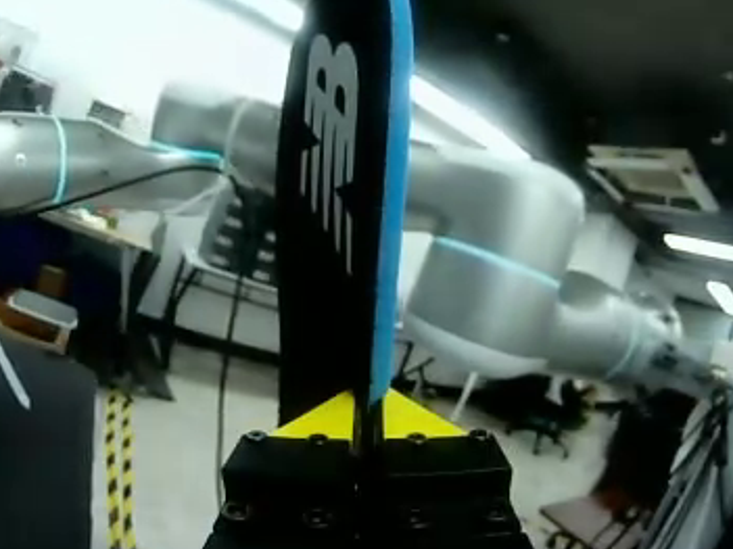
Input: In this picture, how far from the camera is pixel column 706, row 216? (Unit: centimetres) Number only.
Output: 383
Input: From where the camera stands, is pixel column 606, row 264 or pixel column 516, row 26 closer?
Output: pixel column 516, row 26
Input: in the picture how much farther away pixel column 541, row 481 is than pixel column 633, row 383
(Unit: centimetres) Number only.
Output: 246
Input: What's the spatial distance between pixel column 633, row 383 and pixel column 706, row 216? (Unit: centimetres) Number only.
Output: 484
Input: Give the depth of pixel column 199, row 433 relative to the camera. (Unit: centimetres) Number only.
Output: 207
Input: depth from camera for pixel column 195, row 418
(Unit: centimetres) Number only.
Output: 220
Input: Please give distance of pixel column 516, row 26 from pixel column 195, row 418. (Unit: centimetres) Number only.
Output: 358
